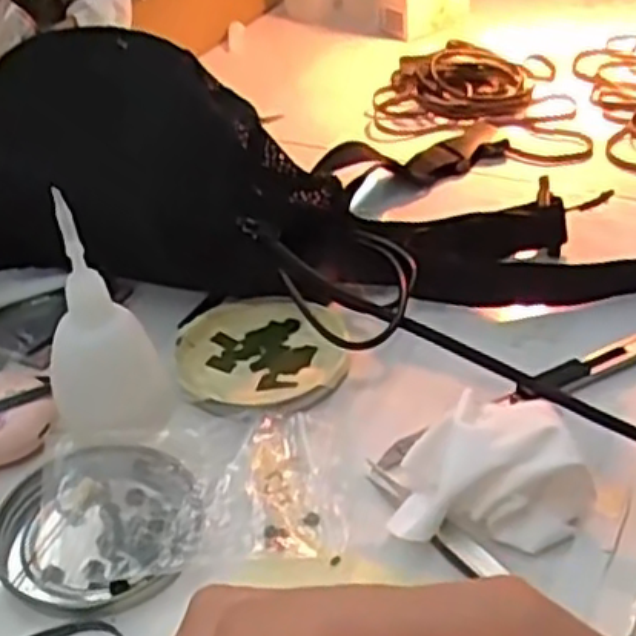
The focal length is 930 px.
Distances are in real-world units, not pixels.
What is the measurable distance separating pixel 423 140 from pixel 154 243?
0.231 metres

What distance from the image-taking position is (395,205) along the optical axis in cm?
54.9

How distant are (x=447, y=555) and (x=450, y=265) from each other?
0.161 metres

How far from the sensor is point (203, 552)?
13.03 inches

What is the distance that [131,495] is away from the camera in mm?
368

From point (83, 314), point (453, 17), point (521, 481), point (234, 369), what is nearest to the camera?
point (521, 481)

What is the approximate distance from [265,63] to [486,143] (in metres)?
0.234

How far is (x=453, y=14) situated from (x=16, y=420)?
0.529 m

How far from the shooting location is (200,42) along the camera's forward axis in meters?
0.825

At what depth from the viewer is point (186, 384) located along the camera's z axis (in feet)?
1.352

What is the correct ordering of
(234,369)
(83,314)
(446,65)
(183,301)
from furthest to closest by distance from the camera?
1. (446,65)
2. (183,301)
3. (234,369)
4. (83,314)

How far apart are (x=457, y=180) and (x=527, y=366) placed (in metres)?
0.163

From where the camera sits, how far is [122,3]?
0.629m

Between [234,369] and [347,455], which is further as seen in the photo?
[234,369]

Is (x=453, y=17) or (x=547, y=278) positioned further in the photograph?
(x=453, y=17)

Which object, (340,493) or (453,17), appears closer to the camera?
(340,493)

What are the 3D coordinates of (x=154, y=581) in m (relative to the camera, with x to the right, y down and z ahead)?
(-0.058, 0.093, 0.323)

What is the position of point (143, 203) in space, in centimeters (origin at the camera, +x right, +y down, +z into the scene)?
(-8.1, -5.3, 42.8)

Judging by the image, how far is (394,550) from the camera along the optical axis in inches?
13.30

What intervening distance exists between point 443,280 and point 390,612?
326 millimetres

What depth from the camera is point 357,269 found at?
458 mm

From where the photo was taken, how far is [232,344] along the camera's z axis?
444 mm

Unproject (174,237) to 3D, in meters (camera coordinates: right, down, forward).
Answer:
(-0.068, -0.038, 0.439)
